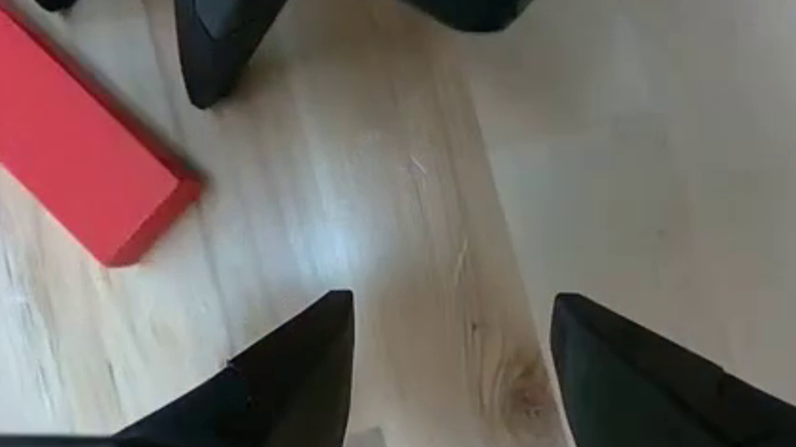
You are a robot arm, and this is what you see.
### Fingertips: closer than 200 mm to the red block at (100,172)?
[A] No [B] Yes
[B]

